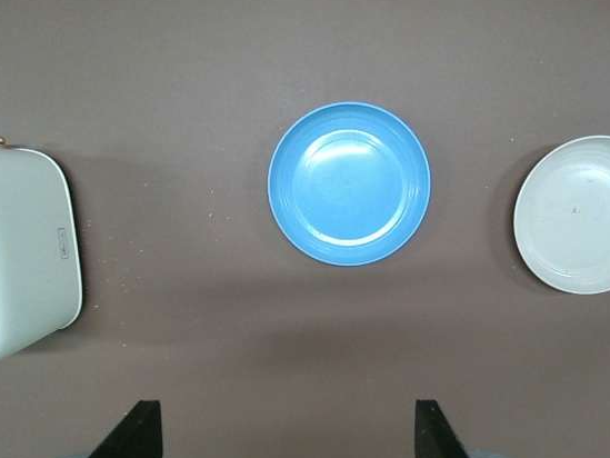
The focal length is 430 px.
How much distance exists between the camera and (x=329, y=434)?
58.7 centimetres

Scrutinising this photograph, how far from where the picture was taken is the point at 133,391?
1.931 ft

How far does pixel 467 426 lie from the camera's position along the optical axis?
58.0cm

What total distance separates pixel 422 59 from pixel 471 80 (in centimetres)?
6.6

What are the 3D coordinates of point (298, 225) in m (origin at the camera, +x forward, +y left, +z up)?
(0.545, 0.008, 0.005)

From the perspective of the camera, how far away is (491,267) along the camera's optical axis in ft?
1.82

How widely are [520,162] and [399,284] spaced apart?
0.22 meters

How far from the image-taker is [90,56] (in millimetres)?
541

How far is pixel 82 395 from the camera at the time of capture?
59.1cm

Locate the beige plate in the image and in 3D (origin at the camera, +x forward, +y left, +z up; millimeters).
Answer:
[591,215], at (529, -361, 18)

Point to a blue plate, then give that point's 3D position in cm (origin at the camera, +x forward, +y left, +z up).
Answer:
(349, 185), at (54.3, -5.6, 5.5)

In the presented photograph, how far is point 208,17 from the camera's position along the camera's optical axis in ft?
1.75

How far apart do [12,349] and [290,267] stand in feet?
1.04

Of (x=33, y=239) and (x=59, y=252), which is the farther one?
(x=59, y=252)

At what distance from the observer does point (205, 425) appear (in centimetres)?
59.1

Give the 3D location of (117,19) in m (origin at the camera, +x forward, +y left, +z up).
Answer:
(0.536, 0.228, 0.254)

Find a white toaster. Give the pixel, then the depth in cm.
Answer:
(13, 254), 44.0 cm

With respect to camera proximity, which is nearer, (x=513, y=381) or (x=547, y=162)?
(x=547, y=162)

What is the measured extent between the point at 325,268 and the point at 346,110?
0.20m

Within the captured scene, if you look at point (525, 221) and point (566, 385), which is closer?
point (525, 221)
